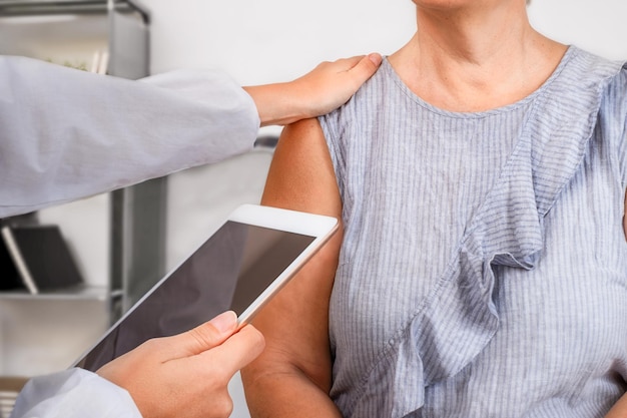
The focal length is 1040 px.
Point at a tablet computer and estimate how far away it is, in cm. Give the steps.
Location: (219, 277)
Opposite edges: (73, 365), (328, 217)
Size in the image = sqrt((328 - 73)**2 + (365 - 217)**2) = 295 px
True size ~ 22.0 cm
Distance = focal length * true size / size in the image = 1040 * 22.0 / 295 = 77.6 cm
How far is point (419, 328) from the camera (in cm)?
85.8
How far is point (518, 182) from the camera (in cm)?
86.8
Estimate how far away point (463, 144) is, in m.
0.90
